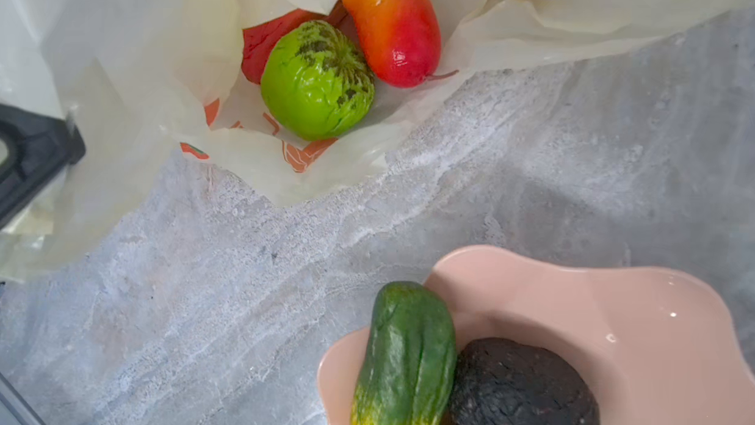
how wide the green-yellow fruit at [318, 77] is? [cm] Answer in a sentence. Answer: The width across the green-yellow fruit at [318, 77] works out to 6.8 cm.
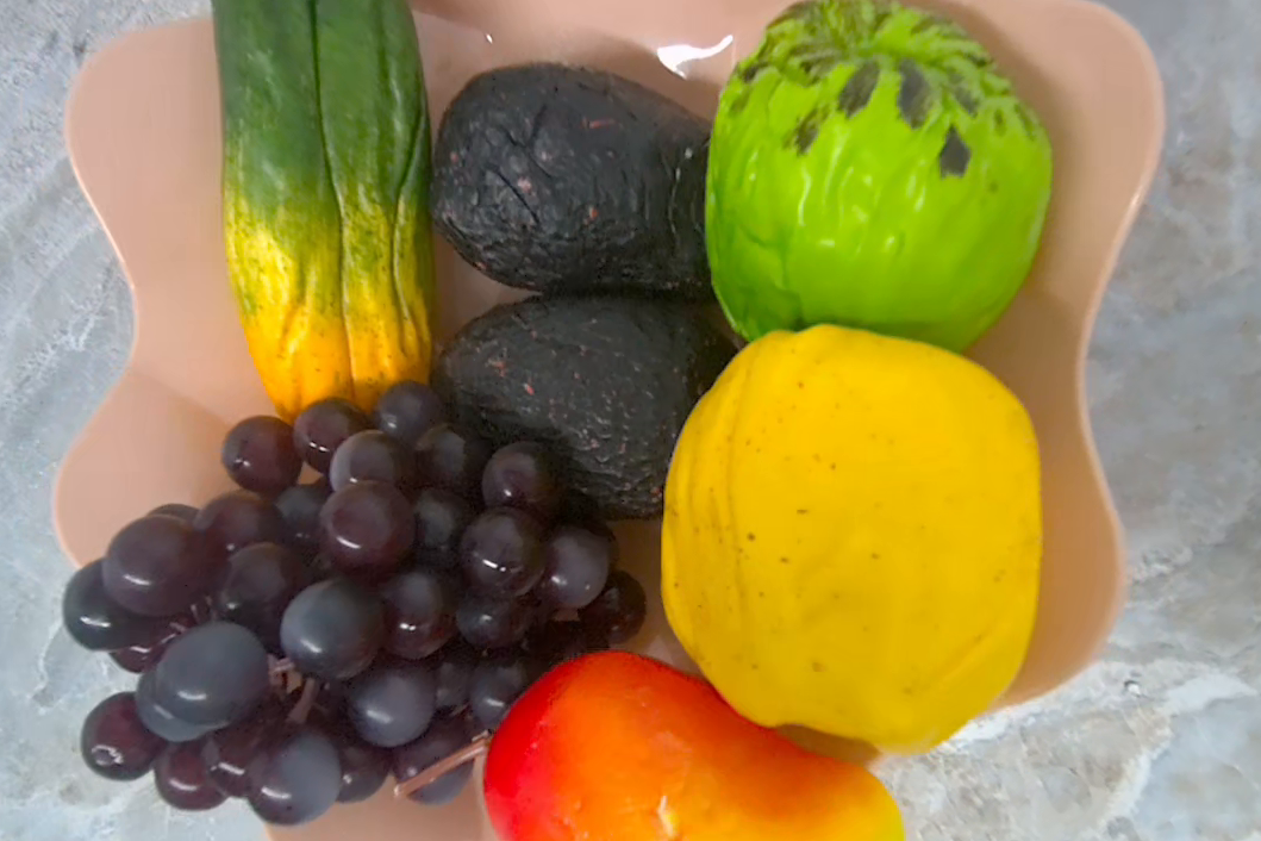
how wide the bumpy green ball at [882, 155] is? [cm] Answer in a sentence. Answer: The width across the bumpy green ball at [882, 155] works out to 6.3 cm.
